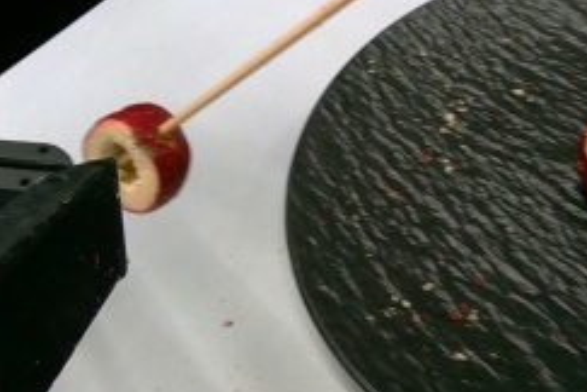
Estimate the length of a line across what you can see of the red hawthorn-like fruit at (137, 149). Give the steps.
Physical span: about 2.7 cm
Edges: (110, 114), (172, 194)
Span in the image = sqrt((172 - 110)^2 + (194 - 114)^2) = 101 px
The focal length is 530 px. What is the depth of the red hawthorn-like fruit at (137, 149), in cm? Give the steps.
Depth = focal length * physical span / span in the image = 530 * 2.7 / 101 = 14.2 cm
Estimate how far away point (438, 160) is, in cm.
20.9
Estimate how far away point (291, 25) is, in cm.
32.9
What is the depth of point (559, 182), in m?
0.18
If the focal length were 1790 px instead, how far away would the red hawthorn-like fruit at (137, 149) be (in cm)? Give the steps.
Depth = focal length * physical span / span in the image = 1790 * 2.7 / 101 = 47.9 cm
